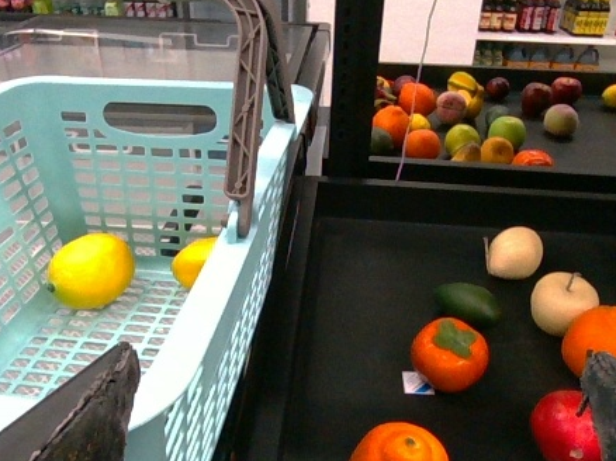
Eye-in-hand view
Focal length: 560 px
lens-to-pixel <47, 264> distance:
53 cm.
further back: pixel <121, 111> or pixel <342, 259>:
Pixel <342, 259>.
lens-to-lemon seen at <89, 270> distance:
49 cm.
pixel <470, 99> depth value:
154 cm.
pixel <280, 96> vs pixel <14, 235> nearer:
Pixel <280, 96>.
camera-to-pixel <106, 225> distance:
56 cm.
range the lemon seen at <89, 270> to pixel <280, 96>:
25 cm.
